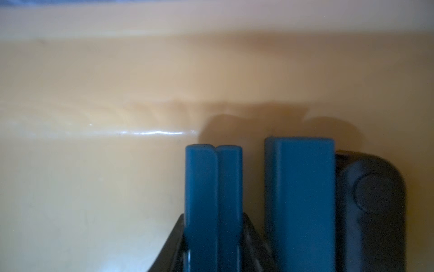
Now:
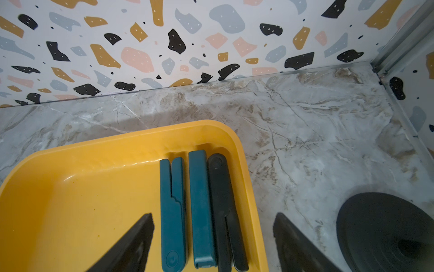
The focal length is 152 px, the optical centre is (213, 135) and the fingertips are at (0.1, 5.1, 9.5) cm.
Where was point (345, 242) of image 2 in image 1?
out of view
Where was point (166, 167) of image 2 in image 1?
[206, 168]
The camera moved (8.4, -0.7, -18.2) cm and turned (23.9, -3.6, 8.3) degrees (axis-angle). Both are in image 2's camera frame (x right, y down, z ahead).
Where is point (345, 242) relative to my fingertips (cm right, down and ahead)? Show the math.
In image 1: out of view, so can't triangulate
Estimated depth ≈ 19.1 cm
Right of the camera ≈ 16.6 cm
Down from the camera ≈ 12.6 cm
Offset = (right, down, depth) - fingertips = (16.6, 12.6, 19.1) - (0.1, 5.1, 9.5) = (16.5, 7.5, 9.6) cm
If I closed now, would that point be between the fingertips? no
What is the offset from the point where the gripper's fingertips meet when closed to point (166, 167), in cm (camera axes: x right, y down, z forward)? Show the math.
In image 1: (206, 168)
Lens distortion: small
Without the rotation = (206, 168) rotated by (-23.9, 3.6, -8.3) degrees = (226, 246)
Shift in y = 246 - 167 = 79 px
Pixels from centre = 246 - 135 = 111 px
Depth = (focal length * move down - pixels from centre * move ahead) / shift = (152 * (-0.7) - 111 * (-18.2)) / 79 = (-106.4 - (-2020.2)) / 79 = 1913.8 / 79 = 24.2 cm
Right of the camera ≈ -7.6 cm
Down from the camera ≈ 4.8 cm
Offset = (right, down, depth) - fingertips = (-7.6, 4.8, 24.2) - (0.1, 5.1, 9.5) = (-7.7, -0.3, 14.7) cm
If I closed now, would that point be between the fingertips? no
